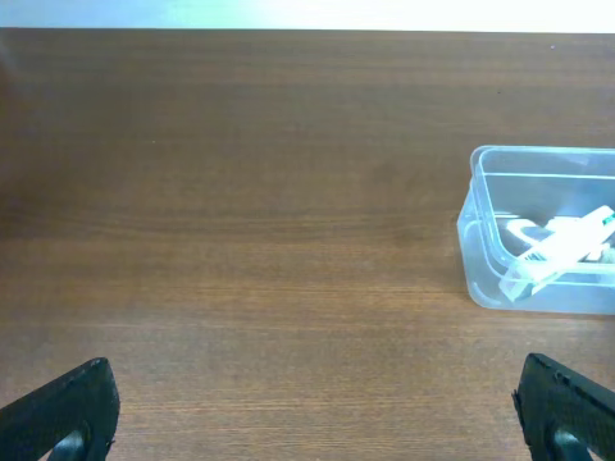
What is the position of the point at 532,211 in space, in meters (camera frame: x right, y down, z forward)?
(0.251, -0.021, 0.453)

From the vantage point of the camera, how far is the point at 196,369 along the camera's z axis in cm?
37.1

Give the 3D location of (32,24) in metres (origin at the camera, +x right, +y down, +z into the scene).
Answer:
(-0.450, -0.337, 0.693)

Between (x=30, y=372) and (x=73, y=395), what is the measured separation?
0.37 metres

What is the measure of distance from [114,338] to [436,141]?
43.1 centimetres

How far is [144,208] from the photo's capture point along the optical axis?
476 mm

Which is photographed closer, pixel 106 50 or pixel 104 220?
pixel 104 220

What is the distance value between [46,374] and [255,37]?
552 mm

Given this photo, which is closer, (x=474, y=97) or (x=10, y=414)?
(x=10, y=414)

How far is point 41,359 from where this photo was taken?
1.245ft

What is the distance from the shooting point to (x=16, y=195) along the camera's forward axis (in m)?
0.49

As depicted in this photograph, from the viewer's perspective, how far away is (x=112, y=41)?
0.67 metres

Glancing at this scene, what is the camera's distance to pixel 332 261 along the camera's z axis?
432 mm

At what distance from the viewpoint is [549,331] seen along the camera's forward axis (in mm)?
385

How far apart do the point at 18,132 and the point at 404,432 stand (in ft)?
1.91

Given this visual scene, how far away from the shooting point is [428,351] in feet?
1.24

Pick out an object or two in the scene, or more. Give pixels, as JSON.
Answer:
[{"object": "container", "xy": [481, 243]}]

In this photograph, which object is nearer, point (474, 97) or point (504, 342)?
point (504, 342)
